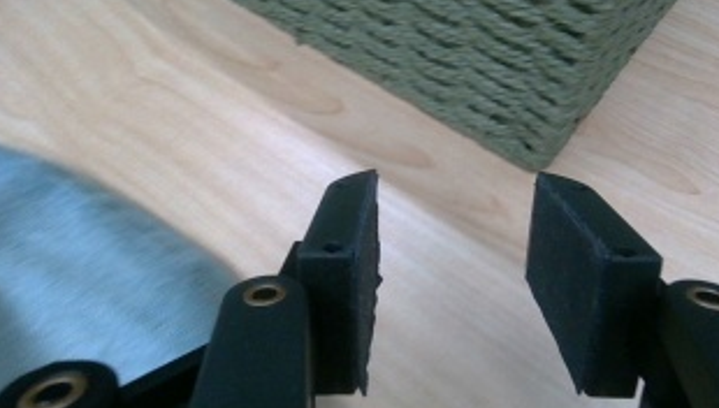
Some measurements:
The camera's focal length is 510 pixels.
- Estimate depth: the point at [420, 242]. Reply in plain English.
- The range from the camera to the point at [420, 242] is 19.5 cm.
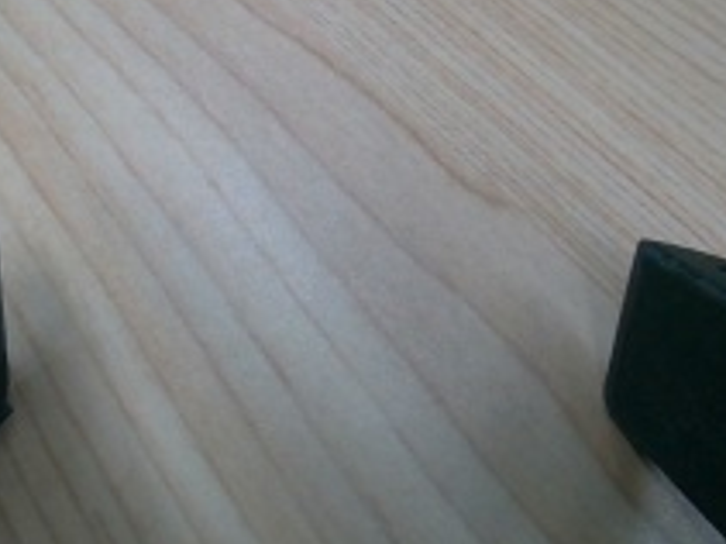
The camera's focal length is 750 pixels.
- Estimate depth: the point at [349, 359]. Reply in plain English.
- The range from the camera to the point at [349, 359] is 10.4 cm.
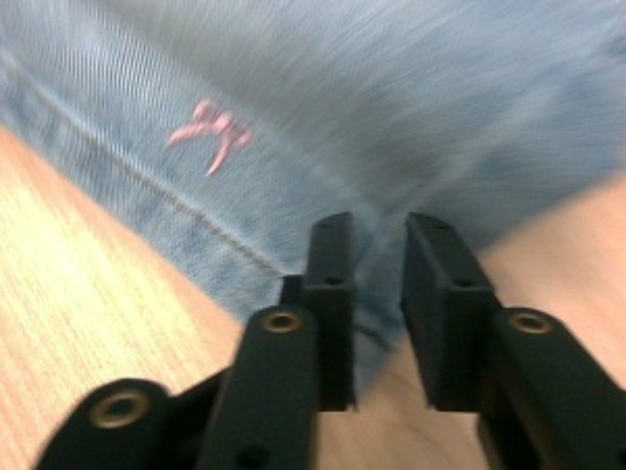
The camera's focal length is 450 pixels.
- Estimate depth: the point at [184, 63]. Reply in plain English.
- The range from the camera to the point at [184, 63] is 14.5 cm.
